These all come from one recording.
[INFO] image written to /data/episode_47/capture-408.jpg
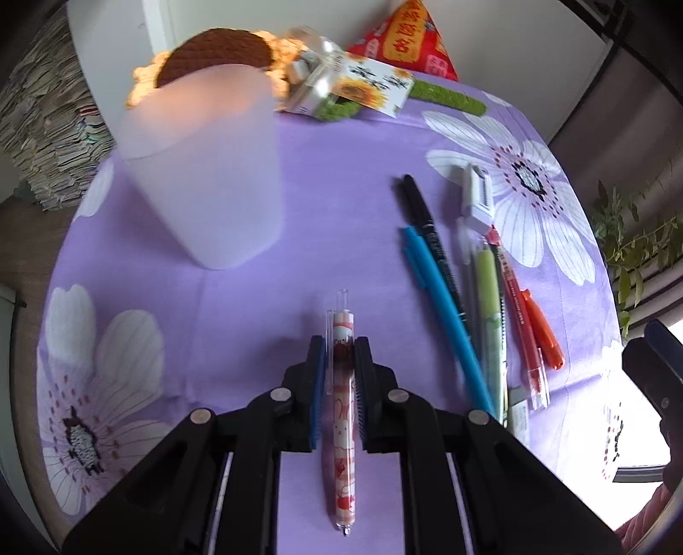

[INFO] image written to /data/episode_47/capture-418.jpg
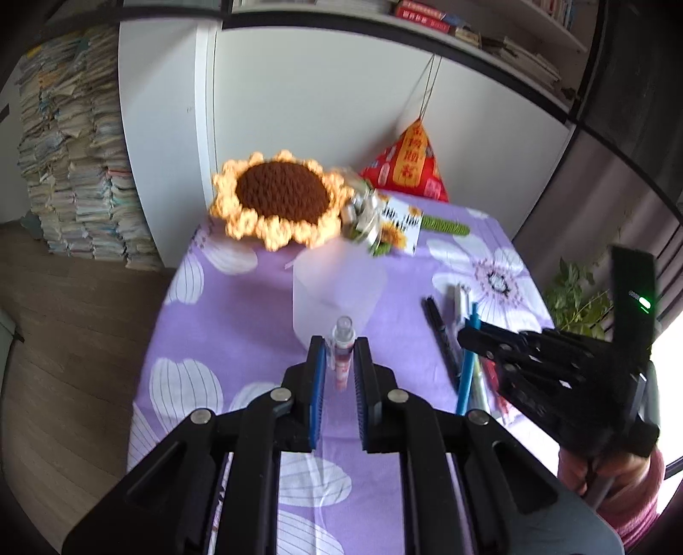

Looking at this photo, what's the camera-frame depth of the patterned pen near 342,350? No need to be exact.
126 mm.

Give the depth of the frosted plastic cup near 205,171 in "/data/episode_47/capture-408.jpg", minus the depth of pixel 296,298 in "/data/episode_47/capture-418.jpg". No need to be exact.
-132 mm.

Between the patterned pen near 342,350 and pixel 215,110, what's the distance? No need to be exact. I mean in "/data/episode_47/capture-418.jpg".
653 mm.

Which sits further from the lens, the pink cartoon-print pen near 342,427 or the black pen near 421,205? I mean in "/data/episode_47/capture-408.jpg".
The black pen.

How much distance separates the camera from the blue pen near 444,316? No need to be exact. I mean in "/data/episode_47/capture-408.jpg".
142 mm.

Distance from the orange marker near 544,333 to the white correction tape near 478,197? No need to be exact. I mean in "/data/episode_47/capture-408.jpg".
111 mm.

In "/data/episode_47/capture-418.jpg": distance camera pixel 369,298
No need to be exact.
196 mm.

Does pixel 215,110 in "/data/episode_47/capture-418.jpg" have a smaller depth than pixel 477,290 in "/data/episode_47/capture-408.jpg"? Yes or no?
No.

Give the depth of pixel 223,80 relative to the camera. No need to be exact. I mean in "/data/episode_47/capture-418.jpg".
431 mm.

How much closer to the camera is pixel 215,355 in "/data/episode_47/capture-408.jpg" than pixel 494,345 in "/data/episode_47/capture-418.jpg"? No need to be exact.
34 mm.

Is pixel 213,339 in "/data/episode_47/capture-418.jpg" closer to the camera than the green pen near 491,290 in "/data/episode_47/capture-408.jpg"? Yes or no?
No.

